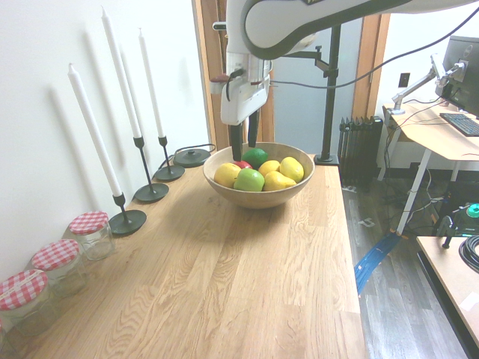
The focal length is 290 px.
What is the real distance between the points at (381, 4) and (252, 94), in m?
0.296
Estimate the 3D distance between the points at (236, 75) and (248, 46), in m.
0.095
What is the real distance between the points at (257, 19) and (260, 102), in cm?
25.6
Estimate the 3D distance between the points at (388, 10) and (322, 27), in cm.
8.6
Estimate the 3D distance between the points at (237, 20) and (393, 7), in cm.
26.0
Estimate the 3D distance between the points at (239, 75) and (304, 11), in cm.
18.3
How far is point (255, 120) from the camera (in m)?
0.702
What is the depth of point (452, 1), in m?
0.392
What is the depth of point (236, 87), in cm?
54.9
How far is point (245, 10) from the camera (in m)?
0.445
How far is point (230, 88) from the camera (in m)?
0.549
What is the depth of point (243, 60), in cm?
56.5
